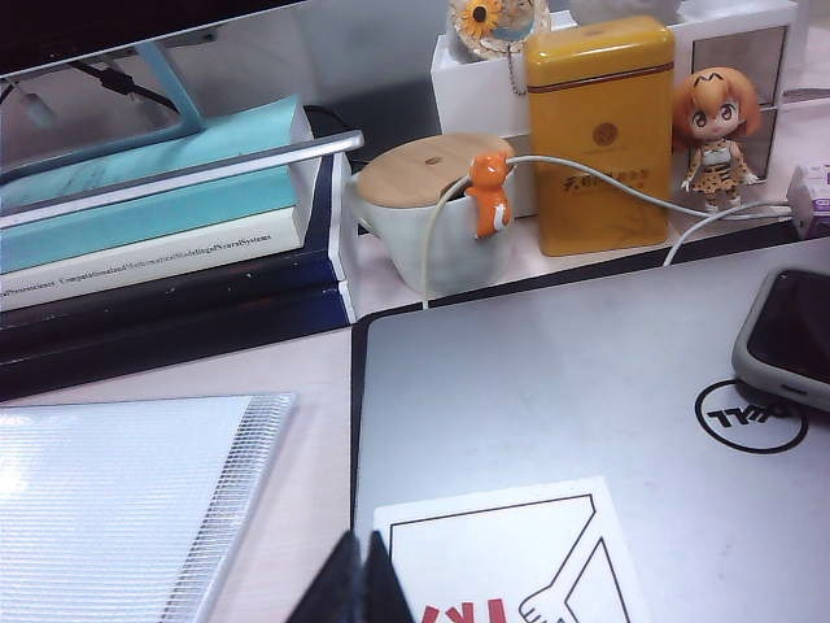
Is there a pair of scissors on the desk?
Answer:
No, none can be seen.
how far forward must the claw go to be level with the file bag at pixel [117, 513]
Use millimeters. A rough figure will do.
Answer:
132
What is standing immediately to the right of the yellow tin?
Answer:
It is a small figurine with orange hair and a spotted outfit.
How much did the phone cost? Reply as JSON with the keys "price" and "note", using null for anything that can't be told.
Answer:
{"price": null, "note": "The photo doesn't show what the phone cost."}
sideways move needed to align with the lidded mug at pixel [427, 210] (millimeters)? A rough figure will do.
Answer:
right 6
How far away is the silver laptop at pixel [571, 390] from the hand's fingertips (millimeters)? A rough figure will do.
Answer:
187
